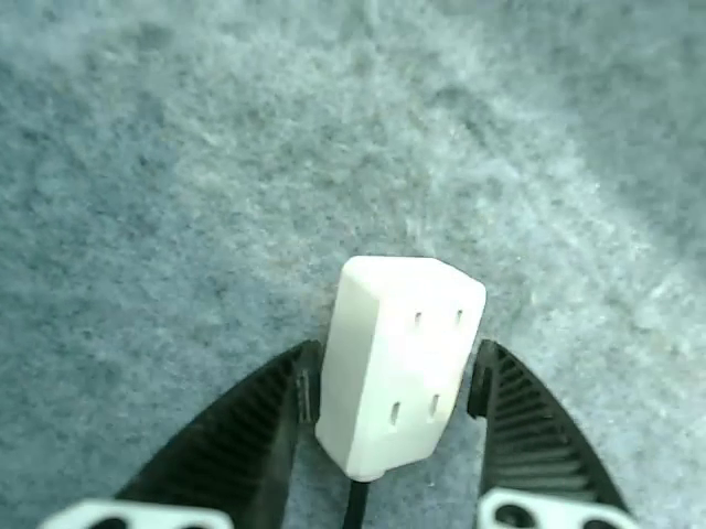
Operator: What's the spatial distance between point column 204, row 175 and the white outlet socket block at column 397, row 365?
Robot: 6.4 cm.
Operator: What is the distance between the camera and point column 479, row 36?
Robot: 11.9 cm.
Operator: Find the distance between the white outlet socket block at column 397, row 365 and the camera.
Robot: 10.4 cm.
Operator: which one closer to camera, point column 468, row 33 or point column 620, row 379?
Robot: Point column 468, row 33.
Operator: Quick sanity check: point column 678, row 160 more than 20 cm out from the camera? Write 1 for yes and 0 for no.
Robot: 0
